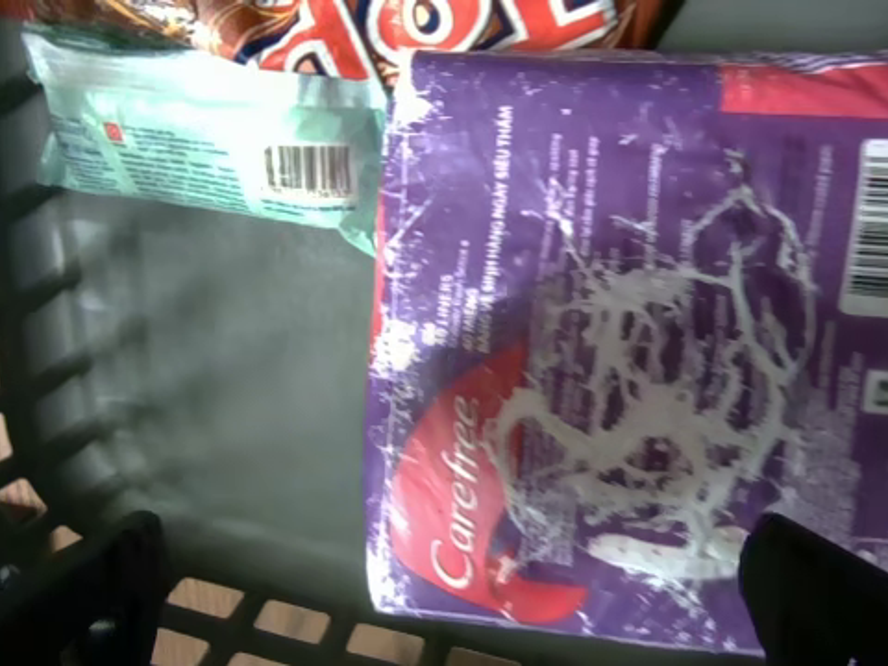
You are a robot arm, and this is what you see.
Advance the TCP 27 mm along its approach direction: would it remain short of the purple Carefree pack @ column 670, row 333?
yep
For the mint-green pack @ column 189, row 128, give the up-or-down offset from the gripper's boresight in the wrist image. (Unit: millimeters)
up: 51
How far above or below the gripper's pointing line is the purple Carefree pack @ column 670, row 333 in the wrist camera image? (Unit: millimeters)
up: 17
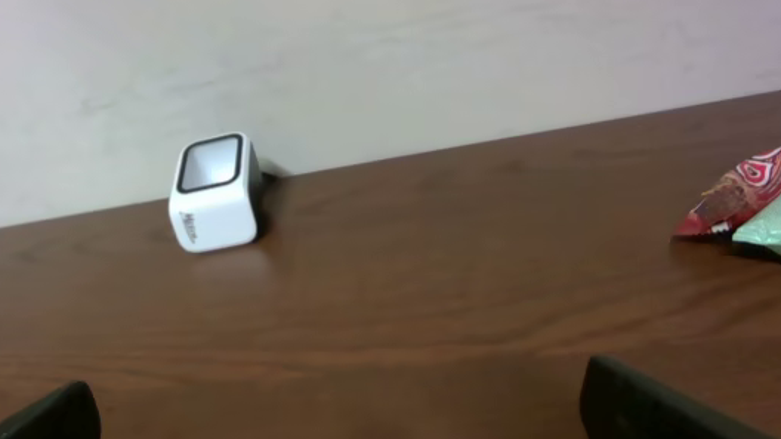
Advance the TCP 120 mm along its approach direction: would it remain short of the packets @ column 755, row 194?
yep
